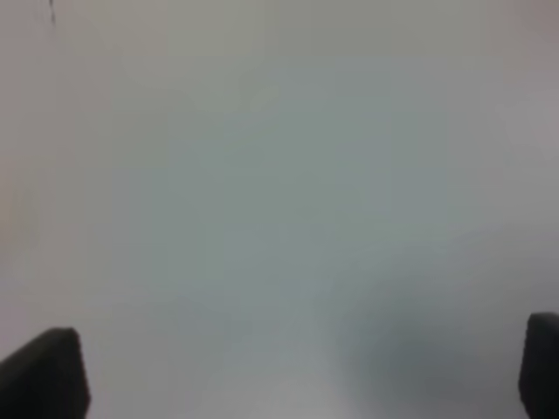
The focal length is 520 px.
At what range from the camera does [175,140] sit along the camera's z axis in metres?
0.431

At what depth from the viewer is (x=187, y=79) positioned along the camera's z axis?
0.449 metres

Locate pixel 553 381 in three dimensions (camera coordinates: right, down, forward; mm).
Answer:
(55, 34, 106)

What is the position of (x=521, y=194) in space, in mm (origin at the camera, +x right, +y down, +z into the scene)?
(162, -12, 354)

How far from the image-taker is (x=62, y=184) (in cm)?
44.0

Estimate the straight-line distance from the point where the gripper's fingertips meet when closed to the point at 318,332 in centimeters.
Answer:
24.1

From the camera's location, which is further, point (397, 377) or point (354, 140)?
point (354, 140)

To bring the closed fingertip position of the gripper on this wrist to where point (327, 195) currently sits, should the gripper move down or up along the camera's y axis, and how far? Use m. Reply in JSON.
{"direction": "up", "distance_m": 0.043}

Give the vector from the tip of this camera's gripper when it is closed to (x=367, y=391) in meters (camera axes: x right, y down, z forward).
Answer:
(0.052, 0.082, 0.215)

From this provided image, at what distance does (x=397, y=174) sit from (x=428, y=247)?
58 millimetres

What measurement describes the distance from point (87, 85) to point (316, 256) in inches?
10.34

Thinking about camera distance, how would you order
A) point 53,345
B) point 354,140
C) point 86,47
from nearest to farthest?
point 53,345 → point 354,140 → point 86,47

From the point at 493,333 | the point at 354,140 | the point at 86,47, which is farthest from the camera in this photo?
the point at 86,47

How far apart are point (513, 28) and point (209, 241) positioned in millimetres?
276

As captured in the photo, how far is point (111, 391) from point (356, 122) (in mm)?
263

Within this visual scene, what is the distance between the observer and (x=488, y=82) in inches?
15.17

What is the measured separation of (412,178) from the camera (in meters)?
0.375

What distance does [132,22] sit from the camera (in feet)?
1.588

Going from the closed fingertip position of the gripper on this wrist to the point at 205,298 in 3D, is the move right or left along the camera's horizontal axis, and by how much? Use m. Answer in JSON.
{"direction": "left", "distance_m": 0.057}

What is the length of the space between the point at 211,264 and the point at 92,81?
0.211 m

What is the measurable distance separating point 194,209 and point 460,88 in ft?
0.715

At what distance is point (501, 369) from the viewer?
0.322 metres

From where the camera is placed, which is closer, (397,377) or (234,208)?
(397,377)

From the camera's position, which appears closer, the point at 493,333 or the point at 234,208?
the point at 493,333

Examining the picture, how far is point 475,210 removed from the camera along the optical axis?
14.07 inches

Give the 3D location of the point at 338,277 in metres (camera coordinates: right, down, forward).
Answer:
(0.042, 0.044, 0.364)

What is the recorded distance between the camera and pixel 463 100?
0.385 m
